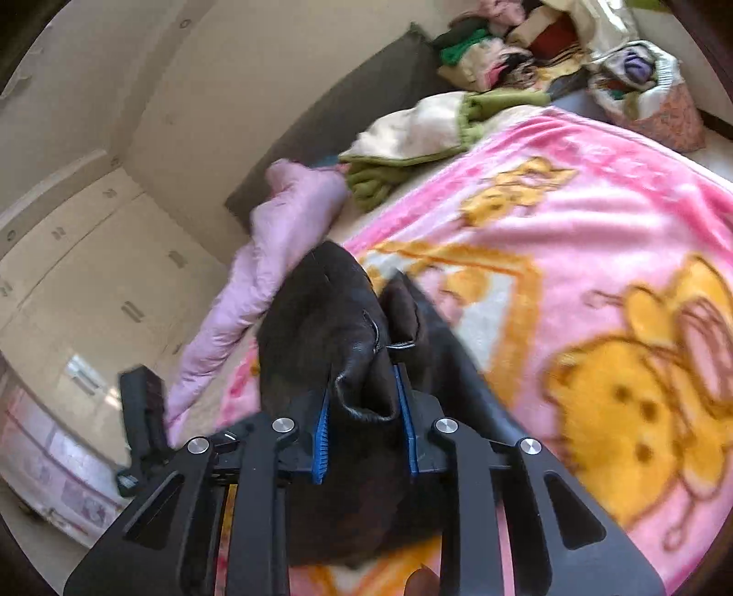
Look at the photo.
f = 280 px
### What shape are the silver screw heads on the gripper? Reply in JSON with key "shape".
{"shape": "round"}

### distance from camera to the blanket located at [596, 229], in centimetres? No need to be exact.
21 cm

### At what distance from the camera does the surface at [603, 273] appear, in centimetres? No need to be exact.
19 cm

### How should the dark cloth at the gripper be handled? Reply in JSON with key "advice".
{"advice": "Pinch a fold firmly and lift slowly, without snagging the blanket underneath."}

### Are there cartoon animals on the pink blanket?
Yes, yellow cartoon animals.

